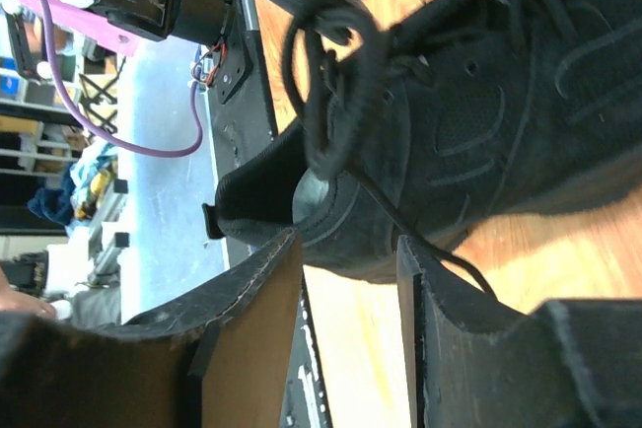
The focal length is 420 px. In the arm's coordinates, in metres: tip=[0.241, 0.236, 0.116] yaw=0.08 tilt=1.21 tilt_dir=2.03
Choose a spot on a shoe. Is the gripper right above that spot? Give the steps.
Shoe: at (588, 67)
Where the gripper would land: (498, 246)
Offset right in the image ≈ 0.072 m
Offset up in the image ≈ 0.052 m
Image right, in the arm's axes = (cos(yaw), sin(yaw)) = (cos(0.08), sin(0.08)) = (0.997, 0.080)
Image up, in the arm's axes = (-sin(yaw), cos(yaw)) = (-0.080, 0.997)
Move = offset right × image right + offset up × image up = 0.072 × (0.997, 0.080) + 0.052 × (-0.080, 0.997) = (0.068, 0.058) m
Target = tip + move = (0.241, 0.236) + (0.068, 0.058) = (0.309, 0.294) m
Length of the move = √(0.068² + 0.058²) = 0.089 m
Lined up (within 0.02 m)? 0.089 ≥ 0.02, so no
